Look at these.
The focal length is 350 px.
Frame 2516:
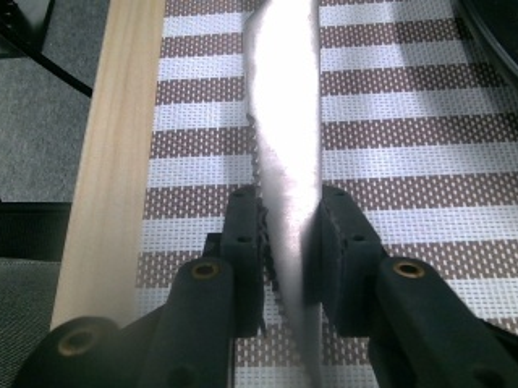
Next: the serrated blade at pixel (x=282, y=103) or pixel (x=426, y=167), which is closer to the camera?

The serrated blade at pixel (x=282, y=103)

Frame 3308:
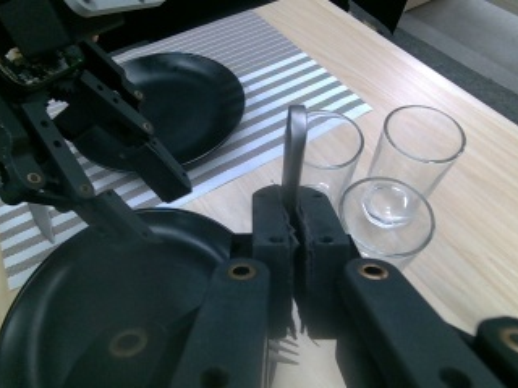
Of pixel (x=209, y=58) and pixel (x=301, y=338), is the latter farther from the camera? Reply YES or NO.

NO

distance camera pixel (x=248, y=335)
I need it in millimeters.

54 mm

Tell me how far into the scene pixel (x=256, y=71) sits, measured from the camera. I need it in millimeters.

499 mm

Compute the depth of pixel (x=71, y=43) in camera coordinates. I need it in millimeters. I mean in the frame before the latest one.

1013 mm

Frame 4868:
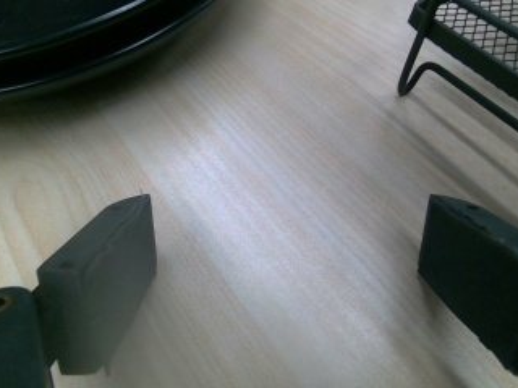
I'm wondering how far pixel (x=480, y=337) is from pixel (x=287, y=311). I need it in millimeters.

45 mm

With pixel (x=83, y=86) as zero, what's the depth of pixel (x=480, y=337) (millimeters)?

-66 mm

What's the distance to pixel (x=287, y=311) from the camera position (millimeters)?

97 mm

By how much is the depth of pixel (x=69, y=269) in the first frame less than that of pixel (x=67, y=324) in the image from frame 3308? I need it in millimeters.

172 mm

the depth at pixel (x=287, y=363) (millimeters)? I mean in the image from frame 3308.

282 mm

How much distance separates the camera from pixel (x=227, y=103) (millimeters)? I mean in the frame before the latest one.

439 mm

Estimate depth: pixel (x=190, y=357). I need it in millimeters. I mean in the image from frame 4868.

91 mm

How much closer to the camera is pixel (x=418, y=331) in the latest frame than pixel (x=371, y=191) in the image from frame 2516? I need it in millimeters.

22 mm

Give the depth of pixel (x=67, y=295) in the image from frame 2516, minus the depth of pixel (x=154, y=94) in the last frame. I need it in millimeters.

-25 mm

